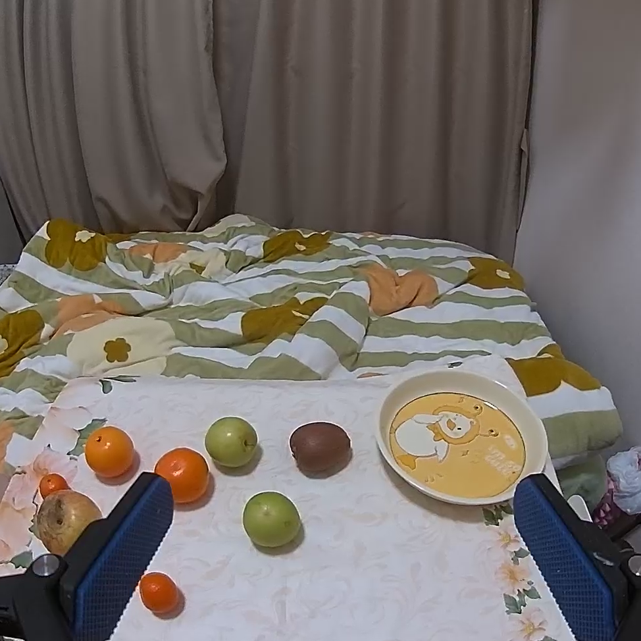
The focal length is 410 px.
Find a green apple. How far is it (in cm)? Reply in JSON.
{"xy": [228, 438], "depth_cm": 39.6}
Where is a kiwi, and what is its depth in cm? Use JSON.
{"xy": [320, 447], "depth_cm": 40.5}
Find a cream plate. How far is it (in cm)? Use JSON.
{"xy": [433, 444], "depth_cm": 44.8}
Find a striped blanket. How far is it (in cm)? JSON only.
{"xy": [239, 299], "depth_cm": 99.3}
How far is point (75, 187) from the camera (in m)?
1.248
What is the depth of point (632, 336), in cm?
79.9
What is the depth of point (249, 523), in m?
0.331
